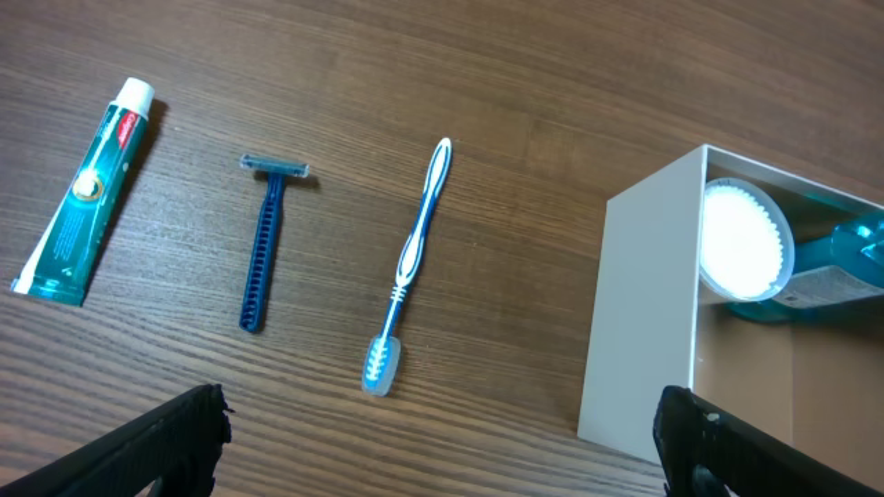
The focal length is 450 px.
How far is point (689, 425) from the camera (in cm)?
8.3
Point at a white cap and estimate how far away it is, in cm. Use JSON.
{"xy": [136, 94], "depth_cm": 28.1}
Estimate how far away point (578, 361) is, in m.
0.324
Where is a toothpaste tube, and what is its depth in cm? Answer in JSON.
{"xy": [53, 278], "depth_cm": 25.8}
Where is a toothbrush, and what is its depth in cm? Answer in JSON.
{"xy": [384, 347], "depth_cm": 27.7}
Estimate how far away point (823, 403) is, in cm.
35.6
